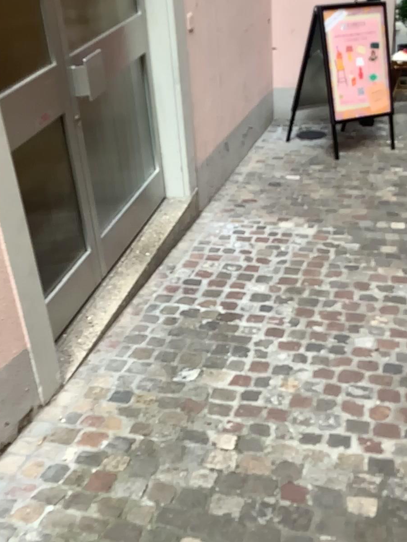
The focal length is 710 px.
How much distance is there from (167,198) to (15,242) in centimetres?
197

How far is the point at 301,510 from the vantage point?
215 cm

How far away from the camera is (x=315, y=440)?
2.48m

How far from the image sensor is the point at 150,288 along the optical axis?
367cm

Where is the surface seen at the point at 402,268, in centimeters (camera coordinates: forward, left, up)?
(379, -105, 1)

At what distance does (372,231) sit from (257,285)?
100 centimetres

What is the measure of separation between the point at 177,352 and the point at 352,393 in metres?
0.77

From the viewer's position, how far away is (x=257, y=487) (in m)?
2.25

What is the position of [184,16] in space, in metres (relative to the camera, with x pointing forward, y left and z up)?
(4.10, 0.11, 1.46)

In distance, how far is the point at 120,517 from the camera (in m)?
2.13

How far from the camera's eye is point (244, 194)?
16.1 ft

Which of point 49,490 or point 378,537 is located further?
point 49,490

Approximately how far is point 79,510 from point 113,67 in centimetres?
218

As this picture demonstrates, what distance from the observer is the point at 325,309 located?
11.2ft

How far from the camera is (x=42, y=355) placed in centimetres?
267

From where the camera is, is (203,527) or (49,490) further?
(49,490)

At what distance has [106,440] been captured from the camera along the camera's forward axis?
8.28ft

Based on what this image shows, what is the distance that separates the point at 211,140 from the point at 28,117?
2.33 m

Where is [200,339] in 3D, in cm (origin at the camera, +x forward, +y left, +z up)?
(318, 1, -31)

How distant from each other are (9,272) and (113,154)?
147 cm
